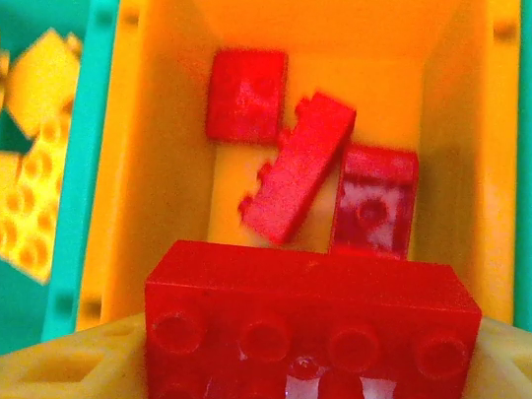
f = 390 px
Which direction of camera yaw, right or left, would take the orange bin located at column 163, row 154 farther from the middle of the image?
(1) right
(2) left
1

After a horizontal flip (left swapped with right), which half of the image would the part of the orange bin located at column 163, row 154 be in, right or left?
(1) left
(2) right
2

